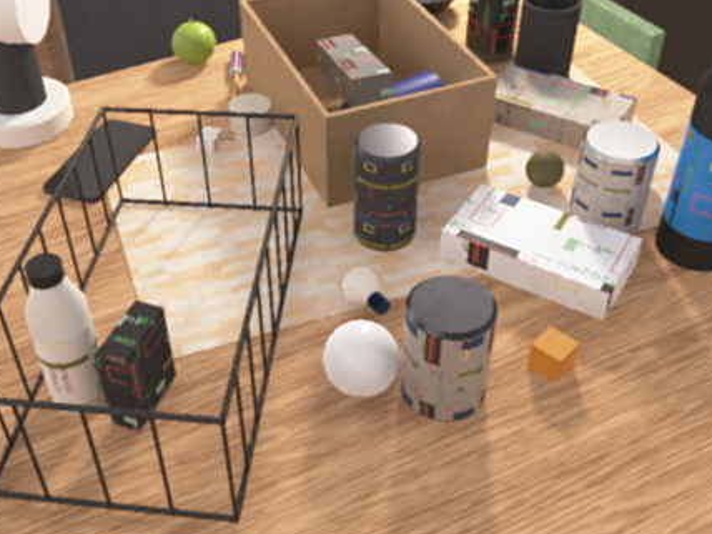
If I'm looking through this camera, how far away is the surface at column 152, row 496? Report lengths in centimetres. Roughly is fine. Answer: It's about 73 centimeters away.
Which of these two is further from the camera: the bulb at pixel column 365, row 290, the can at pixel column 448, row 346? Answer: The bulb is further.
I'd like the distance from the camera to the phone at pixel column 125, row 152. Report lengths in centimetres. Roughly is fine. Answer: Somewhere near 107 centimeters.
Is the surface at column 178, row 65 farther from the camera than the surface at column 225, row 34? Answer yes or no. Answer: No
Quick one: depth of the surface at column 278, row 306? Report lengths in centimetres. Roughly is fine. Answer: Maybe 88 centimeters.
